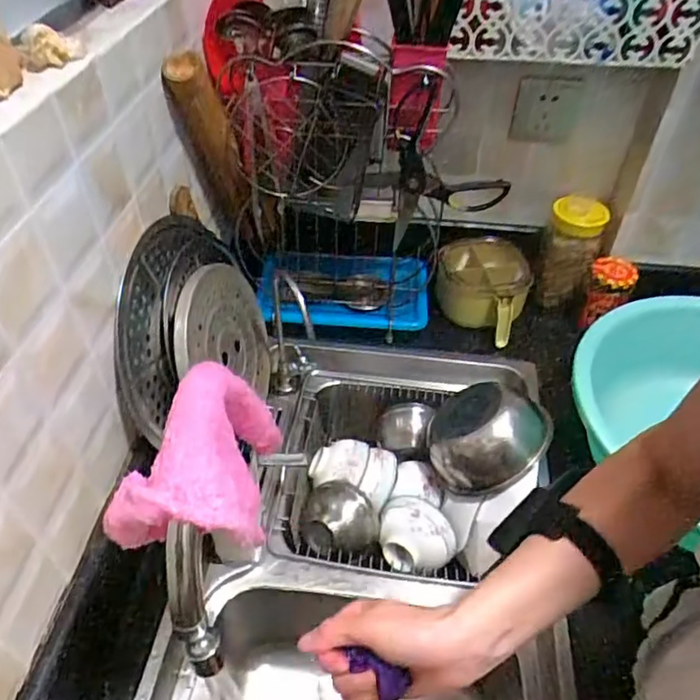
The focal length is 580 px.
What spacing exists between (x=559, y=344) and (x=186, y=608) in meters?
0.666

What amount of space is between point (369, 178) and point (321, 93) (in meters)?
0.117

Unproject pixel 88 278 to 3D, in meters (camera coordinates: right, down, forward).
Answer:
(-0.235, -0.064, 0.522)

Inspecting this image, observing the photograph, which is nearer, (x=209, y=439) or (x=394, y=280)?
(x=209, y=439)

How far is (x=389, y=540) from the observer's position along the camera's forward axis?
0.746 meters

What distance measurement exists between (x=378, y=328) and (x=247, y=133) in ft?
1.110

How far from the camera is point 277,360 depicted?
883 mm

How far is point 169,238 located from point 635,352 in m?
0.605

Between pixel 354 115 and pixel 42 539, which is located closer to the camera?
pixel 42 539

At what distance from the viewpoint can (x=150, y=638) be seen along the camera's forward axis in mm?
587

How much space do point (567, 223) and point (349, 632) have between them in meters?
0.671

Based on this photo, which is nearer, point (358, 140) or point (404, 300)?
point (358, 140)

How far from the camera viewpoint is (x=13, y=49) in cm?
45.6

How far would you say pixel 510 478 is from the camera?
726 mm

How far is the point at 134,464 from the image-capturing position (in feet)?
2.101

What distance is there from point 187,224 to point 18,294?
0.283m

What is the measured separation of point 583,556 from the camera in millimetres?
439

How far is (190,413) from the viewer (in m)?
0.378

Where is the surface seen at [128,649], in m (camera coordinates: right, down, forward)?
(-0.218, 0.294, 0.573)

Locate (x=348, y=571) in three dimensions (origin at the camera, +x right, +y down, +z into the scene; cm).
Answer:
(-0.1, 26.3, 69.2)

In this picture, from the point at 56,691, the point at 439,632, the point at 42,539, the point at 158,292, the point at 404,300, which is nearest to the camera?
the point at 439,632

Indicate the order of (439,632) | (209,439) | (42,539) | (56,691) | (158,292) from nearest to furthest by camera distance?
(209,439) < (439,632) < (42,539) < (56,691) < (158,292)

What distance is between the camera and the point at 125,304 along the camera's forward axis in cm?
58.8
